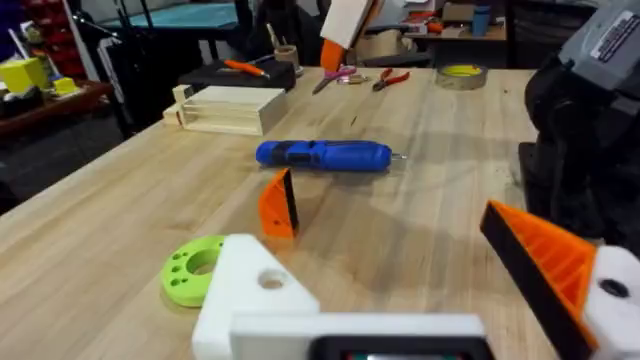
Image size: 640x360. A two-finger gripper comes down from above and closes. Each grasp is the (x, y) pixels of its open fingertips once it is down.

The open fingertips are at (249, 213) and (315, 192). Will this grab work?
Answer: No

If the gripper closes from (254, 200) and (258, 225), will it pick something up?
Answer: No

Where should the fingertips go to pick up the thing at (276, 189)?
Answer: [[245, 207], [309, 185]]

